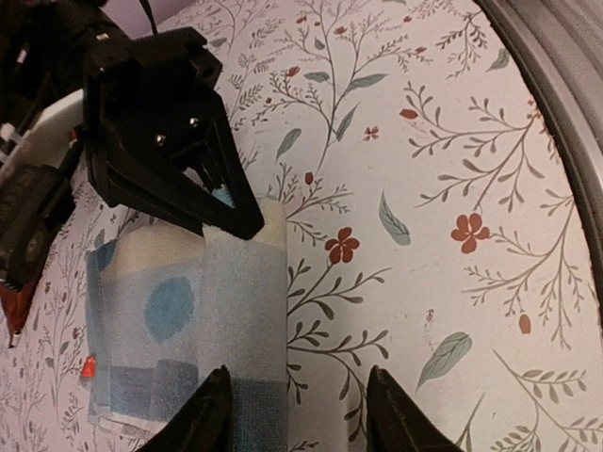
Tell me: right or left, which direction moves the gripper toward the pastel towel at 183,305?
Left.
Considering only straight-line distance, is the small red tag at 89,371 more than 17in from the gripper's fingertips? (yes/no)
No.
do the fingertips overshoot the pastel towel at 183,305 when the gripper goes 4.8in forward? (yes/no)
Yes.
